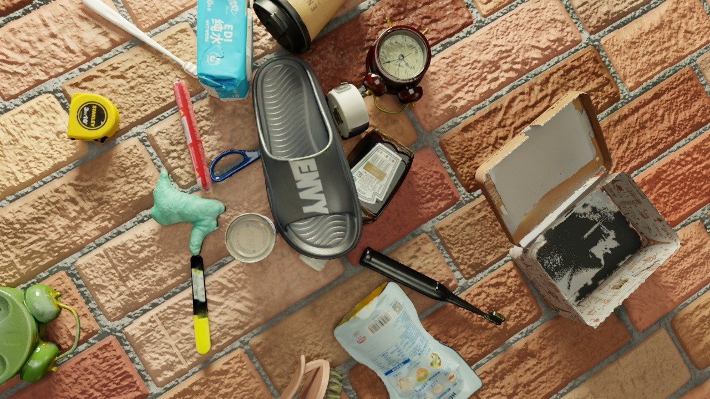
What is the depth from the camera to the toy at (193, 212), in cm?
63.7
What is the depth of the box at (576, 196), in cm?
66.5
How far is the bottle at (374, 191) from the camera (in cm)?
65.9
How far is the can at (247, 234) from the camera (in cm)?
59.5
